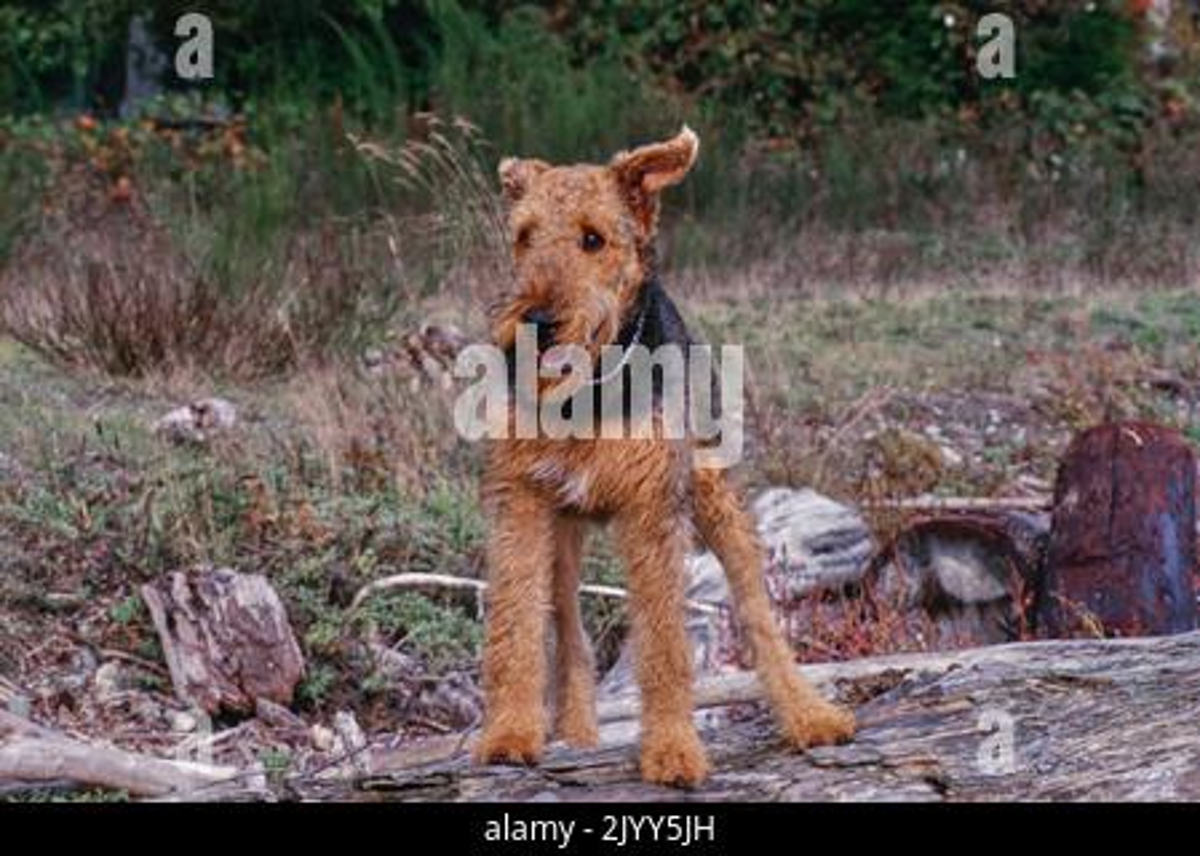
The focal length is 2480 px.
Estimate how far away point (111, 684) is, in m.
7.406
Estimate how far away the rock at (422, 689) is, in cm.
754.7
